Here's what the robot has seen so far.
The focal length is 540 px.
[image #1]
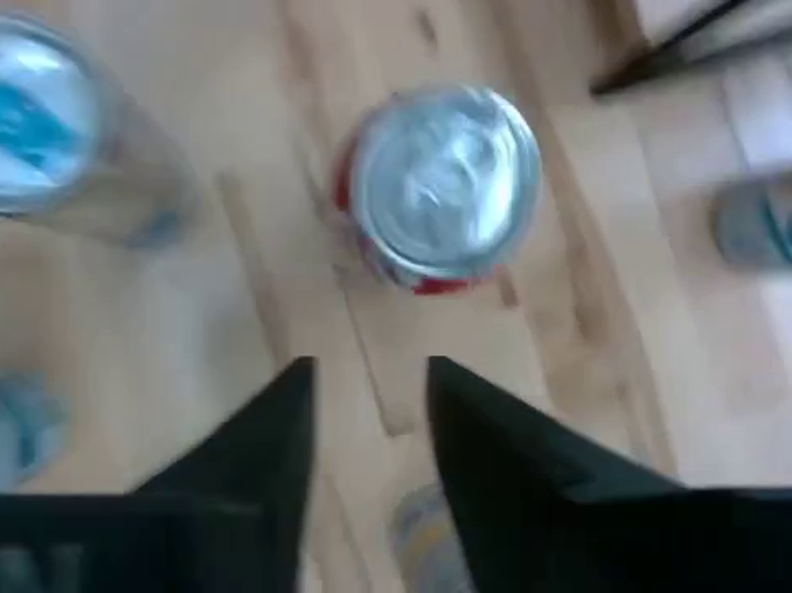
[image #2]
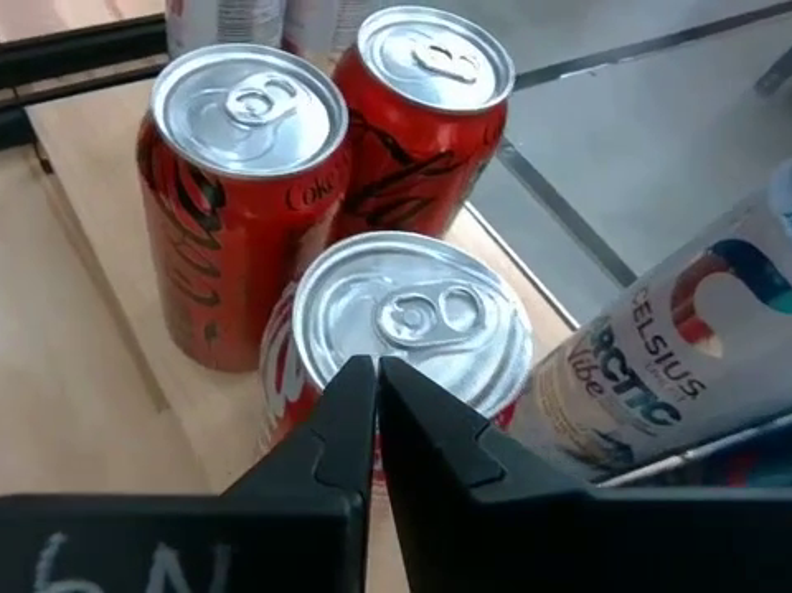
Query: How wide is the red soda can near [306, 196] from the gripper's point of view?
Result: Something like 2.2 in.
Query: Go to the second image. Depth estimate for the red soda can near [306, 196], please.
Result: Estimated at 5.8 in.
